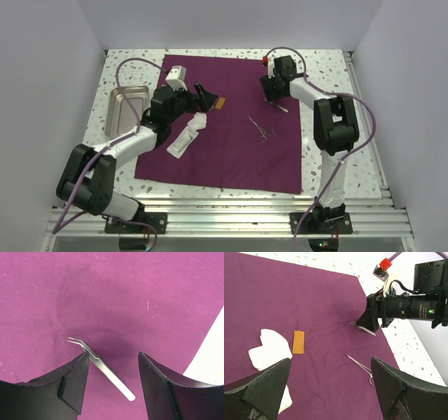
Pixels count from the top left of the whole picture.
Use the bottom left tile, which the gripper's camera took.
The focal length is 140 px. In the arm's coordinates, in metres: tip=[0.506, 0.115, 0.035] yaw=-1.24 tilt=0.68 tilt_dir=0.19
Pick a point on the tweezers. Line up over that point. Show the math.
Tweezers: at (105, 368)
Spot straight below the gripper: (112, 350)
Gap right in the image ~ -0.008 m
Gap up in the image ~ -0.021 m
Image right, in the arm's axes = (cos(yaw), sin(yaw)) = (cos(-1.24), sin(-1.24)) = (0.325, -0.946)
Image up, in the arm's axes = (-sin(yaw), cos(yaw)) = (0.946, 0.325)
Move = gap right * image right + gap up * image up = -0.008 * (0.325, -0.946) + (-0.021) * (0.946, 0.325) = (-0.022, 0.001) m
Goal = tip + move = (0.506, 0.115) + (-0.022, 0.001) = (0.484, 0.116) m
Length of the move = sqrt((-0.022)**2 + 0.001**2) = 0.022 m
Lined up before moving (within 0.02 m)? 0.022 >= 0.02, so no
